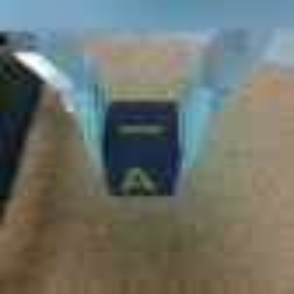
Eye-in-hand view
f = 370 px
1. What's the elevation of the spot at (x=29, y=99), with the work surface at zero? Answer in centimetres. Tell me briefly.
Its height is 13.9 centimeters.
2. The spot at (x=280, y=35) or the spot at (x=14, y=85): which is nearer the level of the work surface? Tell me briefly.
The spot at (x=280, y=35) is lower.
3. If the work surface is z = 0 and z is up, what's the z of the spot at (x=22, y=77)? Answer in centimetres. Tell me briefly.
It's 14.2 centimeters up.
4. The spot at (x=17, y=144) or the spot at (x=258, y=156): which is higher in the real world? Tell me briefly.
It's the spot at (x=17, y=144).
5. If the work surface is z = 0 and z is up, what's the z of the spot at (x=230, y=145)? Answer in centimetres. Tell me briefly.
It's 0.0 centimeters up.
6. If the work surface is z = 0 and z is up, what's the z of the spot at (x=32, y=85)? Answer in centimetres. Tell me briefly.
Its height is 13.9 centimeters.
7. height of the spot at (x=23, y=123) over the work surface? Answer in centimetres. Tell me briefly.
It's 13.9 centimeters up.
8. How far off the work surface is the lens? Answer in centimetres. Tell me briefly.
The camera is at 39.1 centimeters.
